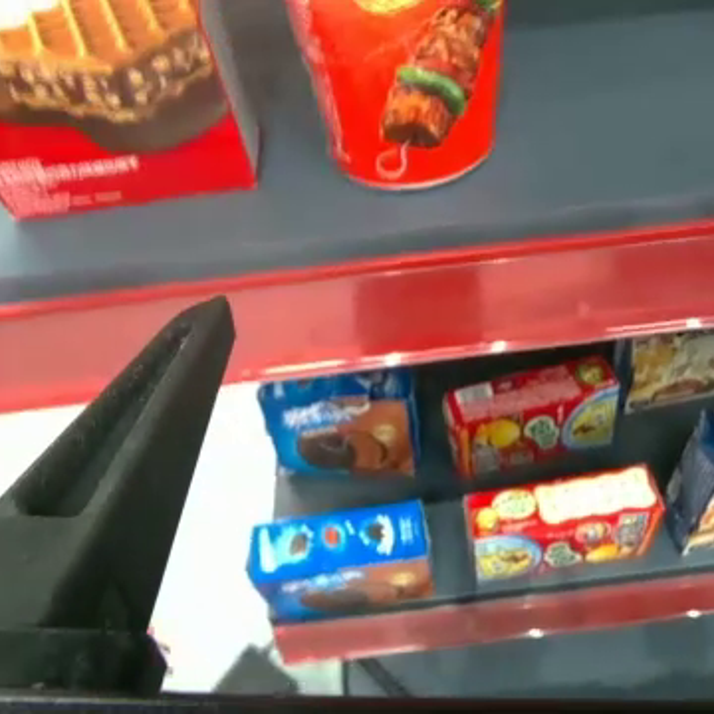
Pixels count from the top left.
For my depth test, please say which of the orange box at (566, 522) and the wafer box at (82, 92) is the farther object.

the orange box

length the orange box at (566, 522) please

15.1 centimeters

Judging from the image, how far is the red can at (403, 56) from the wafer box at (82, 92)?

10.8 centimeters

Estimate the camera's range to the red can at (403, 56).

20.9 centimeters

